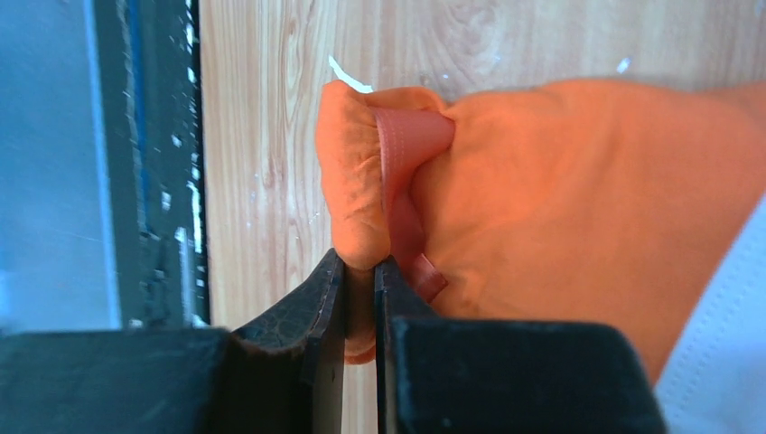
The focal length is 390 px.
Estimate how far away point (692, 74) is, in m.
0.104
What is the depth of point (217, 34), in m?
0.212
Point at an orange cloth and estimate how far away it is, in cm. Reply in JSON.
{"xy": [581, 203], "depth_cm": 10.0}
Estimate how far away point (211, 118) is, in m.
0.223
